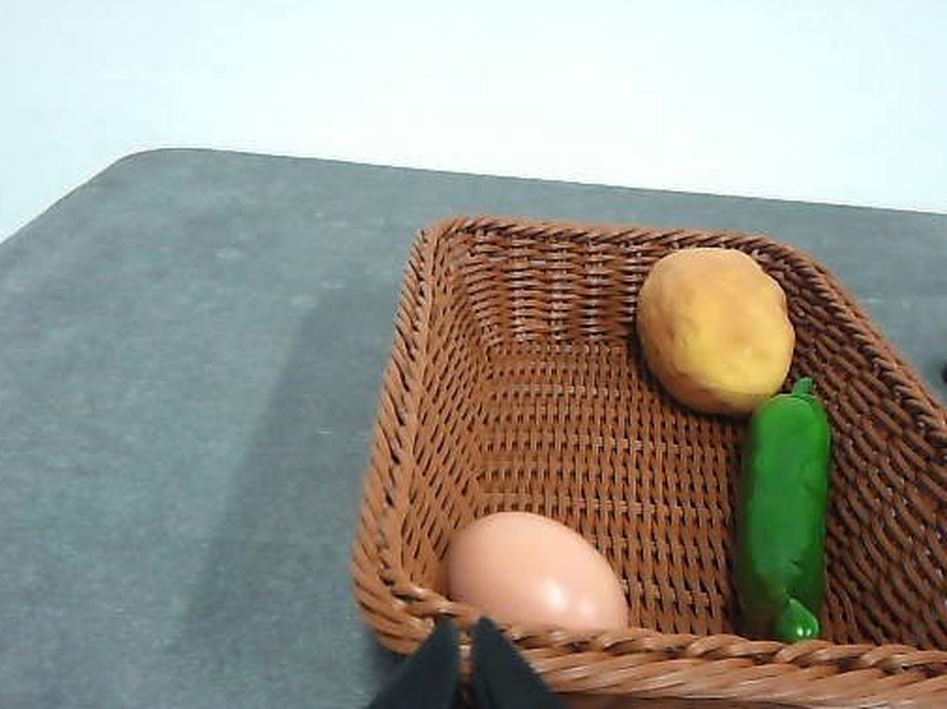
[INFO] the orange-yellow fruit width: 6.8 centimetres
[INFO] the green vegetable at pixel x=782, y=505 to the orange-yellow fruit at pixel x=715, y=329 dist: 9.2 centimetres
